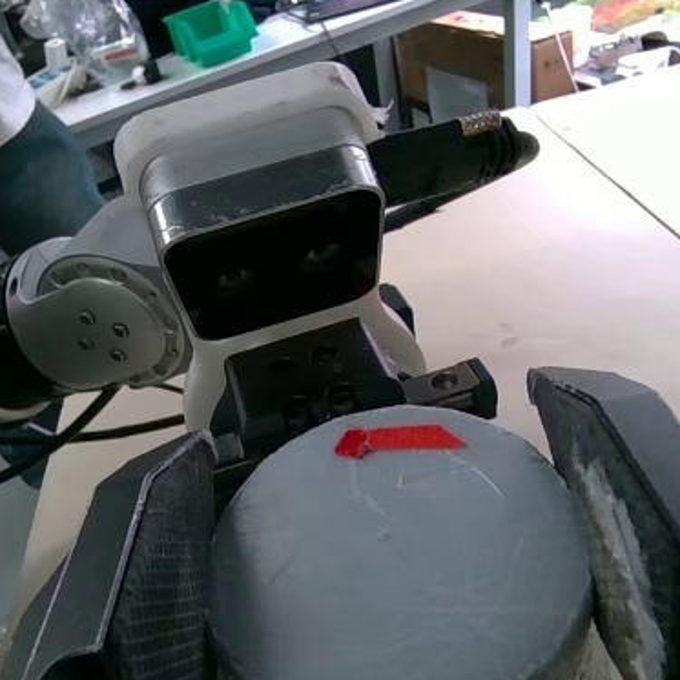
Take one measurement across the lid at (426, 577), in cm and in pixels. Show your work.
True span ≈ 4.4 cm
Edges: (211, 617), (585, 549)
Span in the image = √((585 - 211)² + (617 - 549)²) = 380 px
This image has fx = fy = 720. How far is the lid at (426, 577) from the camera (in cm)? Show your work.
Distance from the camera = focal length × true span / span in the image = 720 × 4.4 / 380 = 8.3 cm
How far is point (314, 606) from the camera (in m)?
0.082
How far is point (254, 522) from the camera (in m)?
0.094
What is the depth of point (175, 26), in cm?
135.8
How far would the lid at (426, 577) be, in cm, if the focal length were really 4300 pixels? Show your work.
Distance from the camera = focal length × true span / span in the image = 4300 × 4.4 / 380 = 49.8 cm
